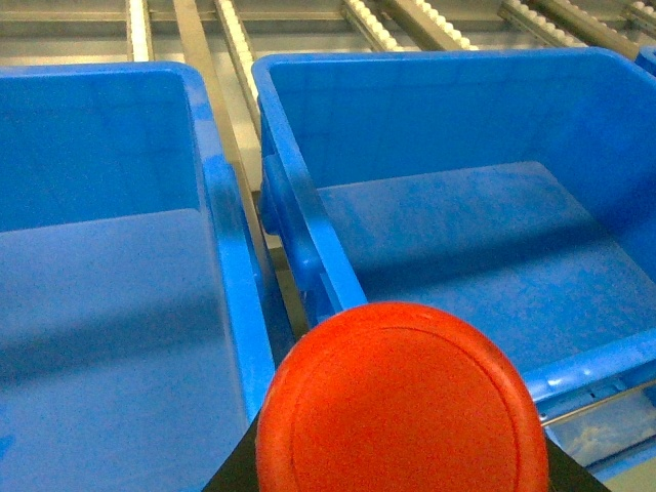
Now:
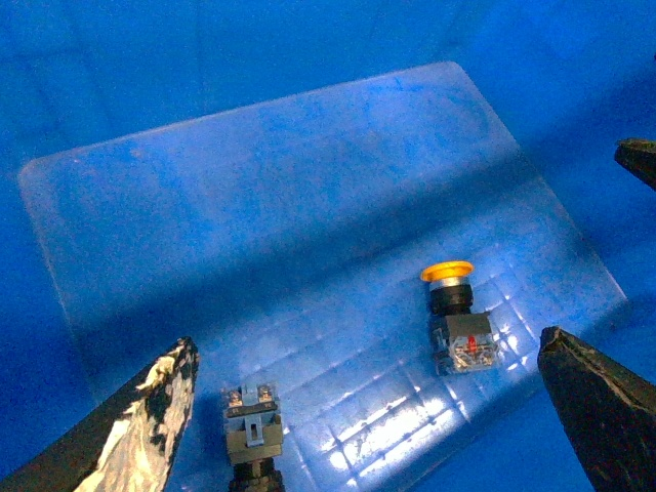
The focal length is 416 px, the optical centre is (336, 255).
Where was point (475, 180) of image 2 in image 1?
[556, 234]
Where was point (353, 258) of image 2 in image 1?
[467, 271]
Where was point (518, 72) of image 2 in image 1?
[585, 163]
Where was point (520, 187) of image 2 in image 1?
[593, 242]
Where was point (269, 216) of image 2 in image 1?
[410, 240]
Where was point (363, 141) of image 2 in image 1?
[472, 204]
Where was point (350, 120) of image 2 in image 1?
[463, 191]
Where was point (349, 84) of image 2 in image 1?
[461, 170]
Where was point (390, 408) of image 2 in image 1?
hidden
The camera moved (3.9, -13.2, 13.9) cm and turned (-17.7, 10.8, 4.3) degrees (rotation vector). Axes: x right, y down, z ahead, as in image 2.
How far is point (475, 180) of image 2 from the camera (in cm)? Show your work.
Match in image 1: (556, 234)
Lens distortion: small
Corrected for the turn = (556, 234) rotated by (17.7, -10.8, -4.3) degrees = (468, 92)
Disparity in y = 92 - 180 = -88 px
Pixels from centre = 92 - 255 = -163 px
Depth = (focal length * move down - pixels from centre * move ahead) / disparity = (416 * (-13.2) - (-163) * 13.9) / (-88) = (-5491.2 - (-2265.7)) / (-88) = -3225.5 / (-88) = 36.7 cm
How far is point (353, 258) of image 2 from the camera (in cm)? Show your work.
Match in image 1: (467, 271)
Lens distortion: small
Corrected for the turn = (467, 271) rotated by (17.7, -10.8, -4.3) degrees = (384, 134)
Disparity in y = 134 - 258 = -124 px
Pixels from centre = 134 - 255 = -121 px
Depth = (focal length * move down - pixels from centre * move ahead) / disparity = (416 * (-13.2) - (-121) * 13.9) / (-124) = (-5491.2 - (-1681.9)) / (-124) = -3809.3 / (-124) = 30.7 cm
